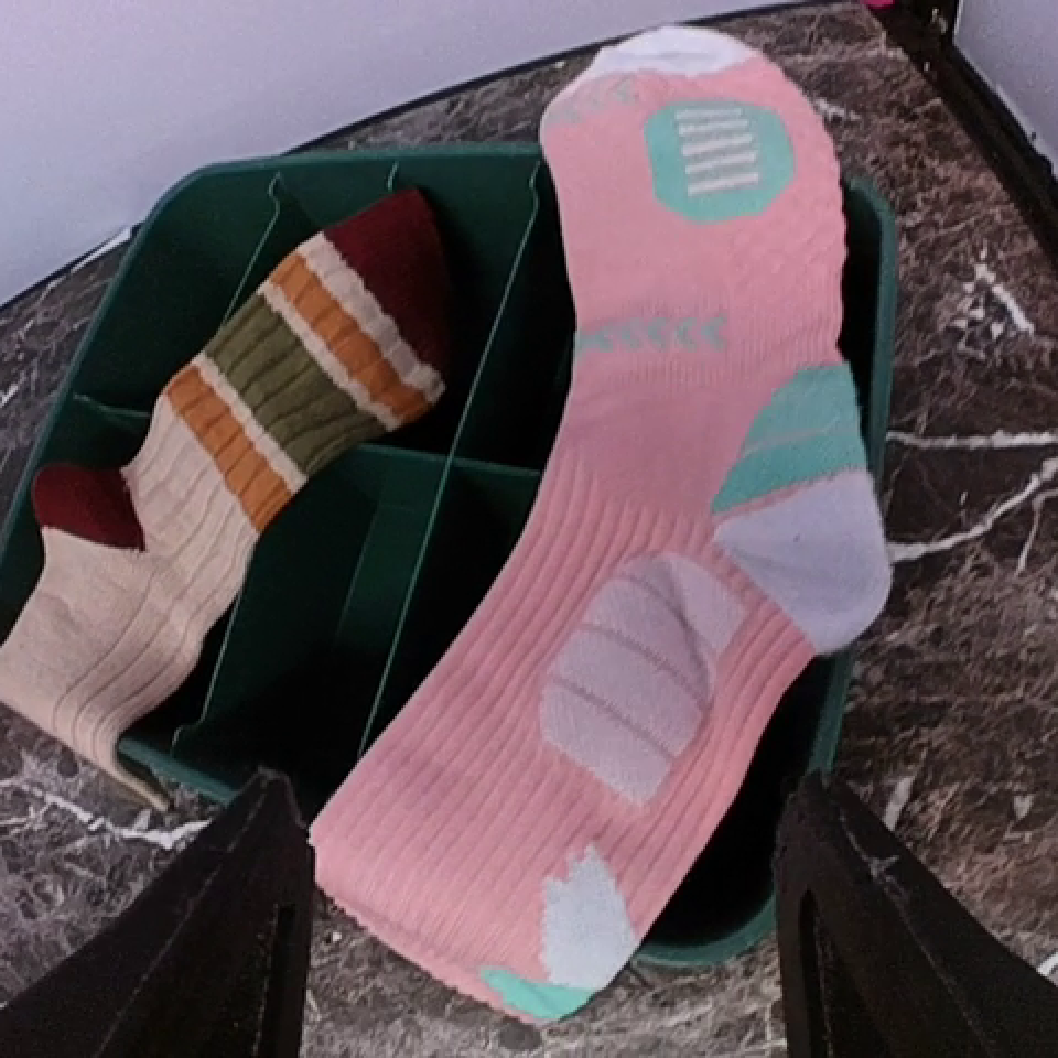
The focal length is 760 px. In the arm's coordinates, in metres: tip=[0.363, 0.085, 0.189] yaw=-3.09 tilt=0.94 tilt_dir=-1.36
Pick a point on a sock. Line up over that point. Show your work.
Sock: pixel (523, 821)
Spot straight below the gripper: (638, 786)
Offset right in the image ≈ -0.026 m
Offset up in the image ≈ -0.009 m
Image right, in the arm's axes = (cos(yaw), sin(yaw)) = (cos(-3.09), sin(-3.09)) = (-0.999, -0.052)
Image up, in the arm's axes = (-sin(yaw), cos(yaw)) = (0.052, -0.999)
Move = offset right · image right + offset up · image up = -0.026 · (-0.999, -0.052) + (-0.009) · (0.052, -0.999) = (0.026, 0.010) m
Goal = tip + move = (0.363, 0.085) + (0.026, 0.010) = (0.389, 0.095) m
Length of the move = √(0.026² + 0.010²) = 0.028 m
Lined up to begin with (within 0.02 m)? 0.028 ≥ 0.02, so no
